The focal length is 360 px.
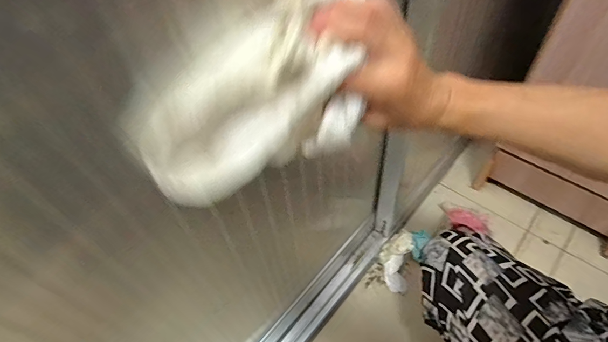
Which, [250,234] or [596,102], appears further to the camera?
[250,234]

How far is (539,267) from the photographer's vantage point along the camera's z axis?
763 millimetres

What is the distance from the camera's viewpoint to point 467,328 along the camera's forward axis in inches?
17.48

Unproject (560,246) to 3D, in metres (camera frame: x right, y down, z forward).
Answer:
(0.547, 0.162, 0.768)

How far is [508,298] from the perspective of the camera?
42.8cm

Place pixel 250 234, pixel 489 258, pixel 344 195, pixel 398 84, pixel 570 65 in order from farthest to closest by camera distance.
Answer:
pixel 344 195
pixel 250 234
pixel 570 65
pixel 489 258
pixel 398 84

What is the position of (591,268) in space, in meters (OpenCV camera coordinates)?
(0.586, 0.200, 0.735)

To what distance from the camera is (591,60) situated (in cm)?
54.0

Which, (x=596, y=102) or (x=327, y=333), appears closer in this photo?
(x=596, y=102)

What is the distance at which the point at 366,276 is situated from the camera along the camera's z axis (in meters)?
0.743

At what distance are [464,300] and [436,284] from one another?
0.048 meters

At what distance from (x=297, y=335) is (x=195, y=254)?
0.252 m

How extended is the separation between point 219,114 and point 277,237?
611 mm

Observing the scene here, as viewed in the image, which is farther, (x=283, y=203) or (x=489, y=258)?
(x=283, y=203)

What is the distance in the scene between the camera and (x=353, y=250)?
0.762 m

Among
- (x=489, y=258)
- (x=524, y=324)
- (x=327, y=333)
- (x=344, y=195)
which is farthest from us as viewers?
(x=344, y=195)

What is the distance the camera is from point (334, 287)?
0.734m

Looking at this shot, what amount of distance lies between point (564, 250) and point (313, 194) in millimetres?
550

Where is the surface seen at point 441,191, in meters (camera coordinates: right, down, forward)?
(0.332, 0.049, 0.868)

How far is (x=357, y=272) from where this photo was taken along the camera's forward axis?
74.7 centimetres

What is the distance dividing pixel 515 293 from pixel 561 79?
365mm

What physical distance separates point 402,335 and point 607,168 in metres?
0.508

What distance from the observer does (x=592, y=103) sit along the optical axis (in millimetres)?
274
